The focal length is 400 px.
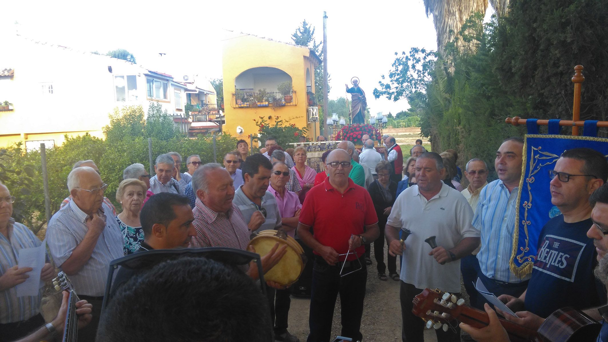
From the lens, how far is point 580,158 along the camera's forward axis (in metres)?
2.66

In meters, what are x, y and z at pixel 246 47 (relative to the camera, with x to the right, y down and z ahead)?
(-3.77, -8.18, 26.16)

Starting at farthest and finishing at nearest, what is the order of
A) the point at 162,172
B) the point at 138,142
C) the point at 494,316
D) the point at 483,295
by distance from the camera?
the point at 138,142
the point at 162,172
the point at 483,295
the point at 494,316

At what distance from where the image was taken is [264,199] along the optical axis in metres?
4.39

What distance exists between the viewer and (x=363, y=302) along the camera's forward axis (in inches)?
165

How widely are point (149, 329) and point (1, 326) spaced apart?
2.64m

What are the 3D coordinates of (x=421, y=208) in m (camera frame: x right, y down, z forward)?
(1.14, 0.37, 3.84)

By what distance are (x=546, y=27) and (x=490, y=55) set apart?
1665 millimetres

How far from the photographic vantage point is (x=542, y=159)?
346 cm

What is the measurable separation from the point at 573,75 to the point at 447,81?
8.29 metres

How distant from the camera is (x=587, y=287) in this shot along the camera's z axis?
95.3 inches

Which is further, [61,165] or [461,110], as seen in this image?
[461,110]

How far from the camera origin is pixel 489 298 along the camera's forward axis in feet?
8.10

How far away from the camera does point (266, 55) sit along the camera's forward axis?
26281 millimetres

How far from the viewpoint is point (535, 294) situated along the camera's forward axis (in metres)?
2.66

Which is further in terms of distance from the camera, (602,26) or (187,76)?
(187,76)

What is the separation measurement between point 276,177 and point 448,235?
2251 mm

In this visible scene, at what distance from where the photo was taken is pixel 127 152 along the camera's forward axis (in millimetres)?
8266

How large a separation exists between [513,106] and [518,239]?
11.9 ft

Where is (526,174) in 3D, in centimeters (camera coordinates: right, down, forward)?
(199, 3, 353)

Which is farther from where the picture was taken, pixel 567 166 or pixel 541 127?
pixel 541 127

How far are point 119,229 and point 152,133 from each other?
14240mm

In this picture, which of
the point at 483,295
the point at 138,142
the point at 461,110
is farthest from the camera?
the point at 461,110
